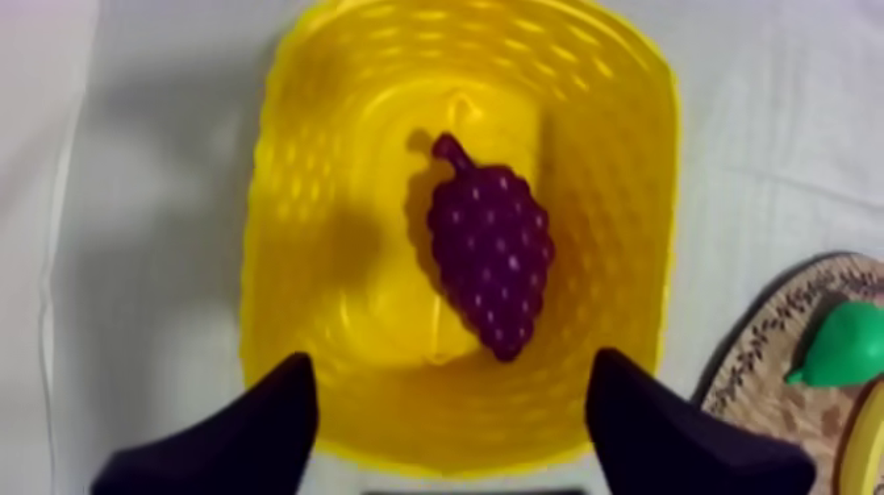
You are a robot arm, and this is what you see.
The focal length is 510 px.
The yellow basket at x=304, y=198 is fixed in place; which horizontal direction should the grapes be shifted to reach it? left
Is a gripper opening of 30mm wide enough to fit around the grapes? nope
